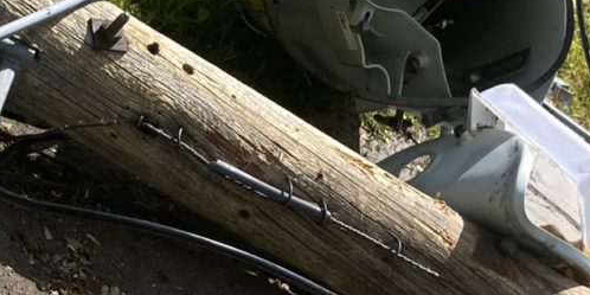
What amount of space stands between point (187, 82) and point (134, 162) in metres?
0.30

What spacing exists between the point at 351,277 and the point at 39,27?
1.25 m

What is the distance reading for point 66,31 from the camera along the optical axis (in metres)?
3.64

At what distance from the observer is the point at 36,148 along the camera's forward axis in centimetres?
389

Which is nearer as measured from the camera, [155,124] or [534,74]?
[155,124]

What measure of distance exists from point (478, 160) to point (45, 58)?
146cm

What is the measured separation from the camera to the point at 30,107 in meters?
3.68

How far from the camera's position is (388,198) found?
3.86 metres

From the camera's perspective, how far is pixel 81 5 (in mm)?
3549

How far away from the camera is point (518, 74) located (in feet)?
15.6

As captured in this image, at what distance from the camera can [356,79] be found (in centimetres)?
460

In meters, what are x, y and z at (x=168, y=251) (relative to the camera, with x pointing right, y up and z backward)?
(-0.41, -0.34, -3.92)

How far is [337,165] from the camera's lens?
384 cm

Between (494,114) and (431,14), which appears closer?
(494,114)

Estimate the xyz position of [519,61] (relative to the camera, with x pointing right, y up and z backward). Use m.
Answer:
(0.88, 0.34, -4.80)

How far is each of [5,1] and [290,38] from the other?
4.38 ft

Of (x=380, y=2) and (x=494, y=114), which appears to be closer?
(x=494, y=114)

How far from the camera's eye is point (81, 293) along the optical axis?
360 centimetres

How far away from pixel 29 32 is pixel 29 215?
560 mm

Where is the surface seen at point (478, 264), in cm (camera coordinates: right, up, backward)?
(58, -37, -389)

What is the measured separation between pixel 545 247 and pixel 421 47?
41.0 inches
